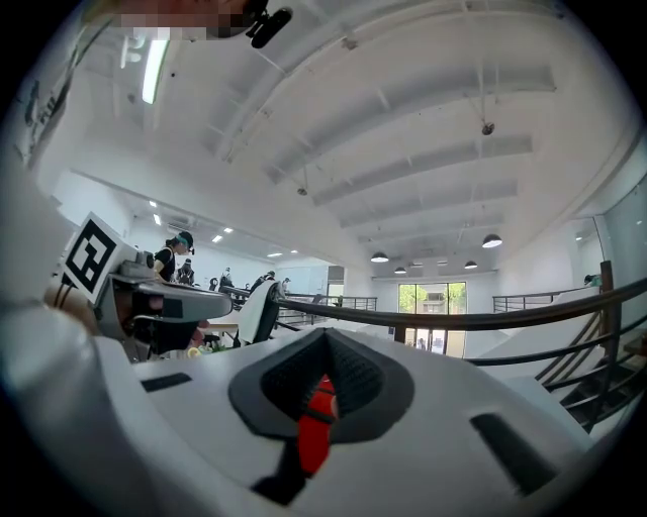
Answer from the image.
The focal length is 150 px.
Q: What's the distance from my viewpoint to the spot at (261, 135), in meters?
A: Estimated at 2.313 meters.
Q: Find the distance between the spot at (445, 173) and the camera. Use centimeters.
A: Maybe 267.4 centimeters.
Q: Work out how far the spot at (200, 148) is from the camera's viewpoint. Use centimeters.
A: About 216.7 centimeters.
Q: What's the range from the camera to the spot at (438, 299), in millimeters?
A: Depth: 6372 millimeters.
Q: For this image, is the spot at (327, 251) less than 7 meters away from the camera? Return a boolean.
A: True
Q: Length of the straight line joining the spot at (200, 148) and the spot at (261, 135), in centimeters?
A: ~129.3 centimeters
